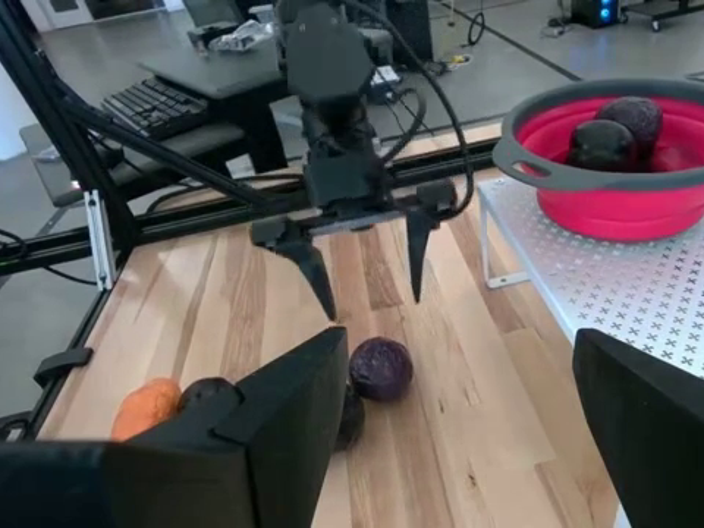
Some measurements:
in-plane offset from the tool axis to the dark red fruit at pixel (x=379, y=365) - Left 4.6 cm, then down 18.8 cm
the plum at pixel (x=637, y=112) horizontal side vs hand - Right
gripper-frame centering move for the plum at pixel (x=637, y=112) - Right 17.8 cm, then up 3.6 cm
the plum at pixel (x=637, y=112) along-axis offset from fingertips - 33.0 cm
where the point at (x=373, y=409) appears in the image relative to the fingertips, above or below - Below
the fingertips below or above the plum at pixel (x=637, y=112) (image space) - Below
